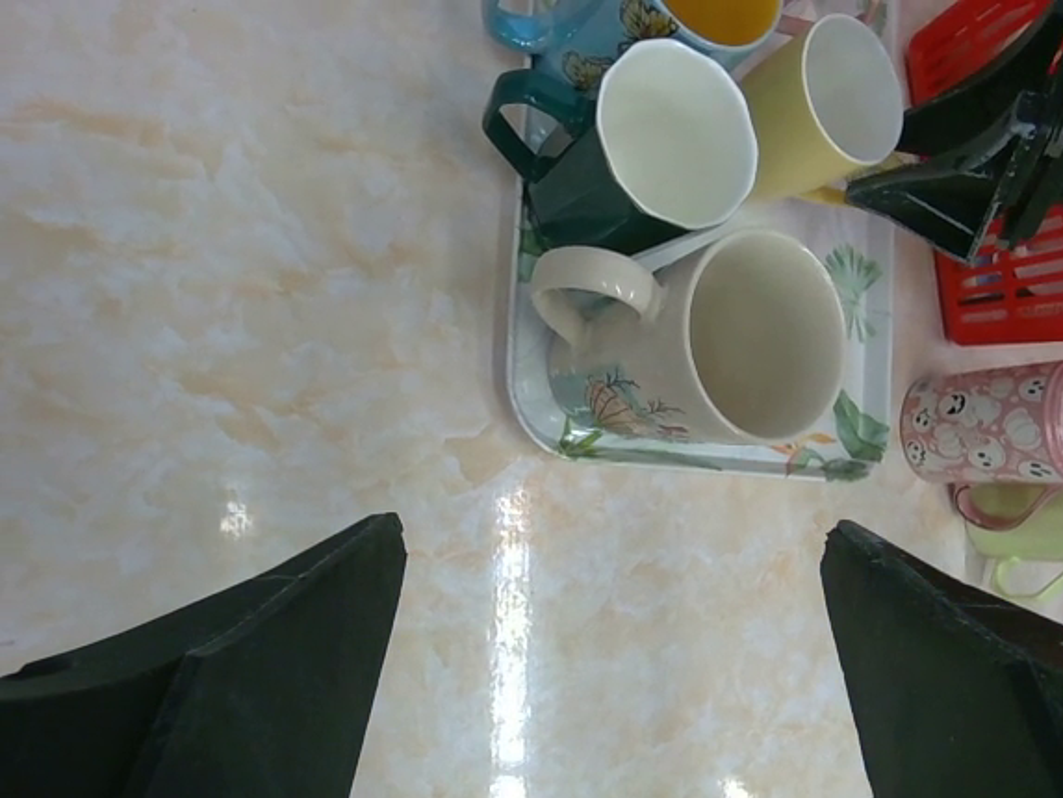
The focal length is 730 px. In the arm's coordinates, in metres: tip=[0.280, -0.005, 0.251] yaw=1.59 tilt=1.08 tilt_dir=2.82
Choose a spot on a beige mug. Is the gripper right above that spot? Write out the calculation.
Beige mug: at (724, 347)
Where the gripper would land: (358, 532)
Offset right in the picture: about 0.167 m
Offset up in the picture: about 0.095 m
Picture right, in the arm's axes = (cos(yaw), sin(yaw)) = (cos(1.59), sin(1.59)) = (-0.019, 1.000)
Picture up, in the arm's axes = (-sin(yaw), cos(yaw)) = (-1.000, -0.019)
Move = offset right * picture right + offset up * picture up = 0.167 * (-0.019, 1.000) + 0.095 * (-1.000, -0.019) = (-0.098, 0.165) m
Target = tip + move = (0.280, -0.005) + (-0.098, 0.165) = (0.182, 0.160) m
Length of the move = sqrt((-0.098)^2 + 0.165^2) = 0.192 m
Lined up (within 0.02 m)? 0.192 >= 0.02, so no
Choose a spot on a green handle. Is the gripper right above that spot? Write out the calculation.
Green handle: at (516, 88)
Where the gripper would land: (358, 532)
Offset right in the picture: about 0.035 m
Offset up in the picture: about 0.182 m
Picture right, in the arm's axes = (cos(yaw), sin(yaw)) = (cos(1.59), sin(1.59)) = (-0.019, 1.000)
Picture up, in the arm's axes = (-sin(yaw), cos(yaw)) = (-1.000, -0.019)
Move = offset right * picture right + offset up * picture up = 0.035 * (-0.019, 1.000) + 0.182 * (-1.000, -0.019) = (-0.183, 0.032) m
Target = tip + move = (0.280, -0.005) + (-0.183, 0.032) = (0.097, 0.027) m
Length of the move = sqrt((-0.183)^2 + 0.032^2) = 0.186 m
Lined up (within 0.02 m)? 0.186 >= 0.02, so no
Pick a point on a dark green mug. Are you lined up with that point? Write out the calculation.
Dark green mug: at (650, 162)
Where the gripper would land: (358, 532)
Offset right in the picture: about 0.104 m
Offset up in the picture: about 0.170 m
Picture right, in the arm's axes = (cos(yaw), sin(yaw)) = (cos(1.59), sin(1.59)) = (-0.019, 1.000)
Picture up, in the arm's axes = (-sin(yaw), cos(yaw)) = (-1.000, -0.019)
Move = offset right * picture right + offset up * picture up = 0.104 * (-0.019, 1.000) + 0.170 * (-1.000, -0.019) = (-0.172, 0.101) m
Target = tip + move = (0.280, -0.005) + (-0.172, 0.101) = (0.108, 0.096) m
Length of the move = sqrt((-0.172)^2 + 0.101^2) = 0.199 m
Lined up (within 0.02 m)? 0.199 >= 0.02, so no
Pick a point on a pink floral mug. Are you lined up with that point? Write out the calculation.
Pink floral mug: at (1032, 425)
Where the gripper would land: (358, 532)
Offset right in the picture: about 0.415 m
Offset up in the picture: about 0.067 m
Picture right, in the arm's axes = (cos(yaw), sin(yaw)) = (cos(1.59), sin(1.59)) = (-0.019, 1.000)
Picture up, in the arm's axes = (-sin(yaw), cos(yaw)) = (-1.000, -0.019)
Move = offset right * picture right + offset up * picture up = 0.415 * (-0.019, 1.000) + 0.067 * (-1.000, -0.019) = (-0.075, 0.414) m
Target = tip + move = (0.280, -0.005) + (-0.075, 0.414) = (0.205, 0.409) m
Length of the move = sqrt((-0.075)^2 + 0.414^2) = 0.421 m
Lined up (within 0.02 m)? 0.421 >= 0.02, so no
